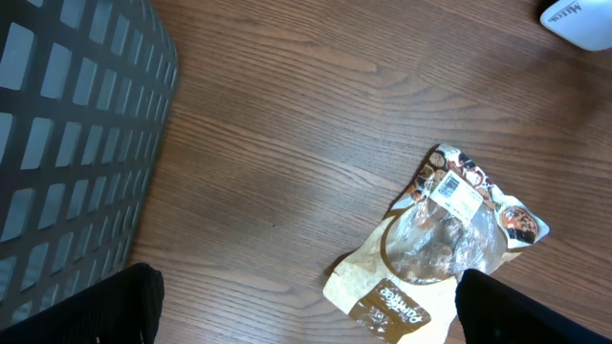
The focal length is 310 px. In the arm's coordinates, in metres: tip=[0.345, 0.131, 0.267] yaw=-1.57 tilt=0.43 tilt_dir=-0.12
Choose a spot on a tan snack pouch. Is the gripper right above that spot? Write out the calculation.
Tan snack pouch: pixel (441, 238)
Going straight down, the gripper lands at: (292, 194)
Gap right in the picture ≈ 0.167 m
Gap up in the picture ≈ -0.044 m
Picture right, in the arm's axes = (cos(yaw), sin(yaw)) = (cos(-1.57), sin(-1.57)) = (0.001, -1.000)
Picture up, in the arm's axes = (-sin(yaw), cos(yaw)) = (1.000, 0.001)
Move = gap right · picture right + gap up · picture up = 0.167 · (0.001, -1.000) + (-0.044) · (1.000, 0.001) = (-0.044, -0.167) m
Goal = tip + move = (0.345, 0.131) + (-0.044, -0.167) = (0.301, -0.036) m
Length of the move = √((-0.044)² + (-0.167)²) = 0.173 m
Lined up (within 0.02 m)? 0.173 ≥ 0.02, so no
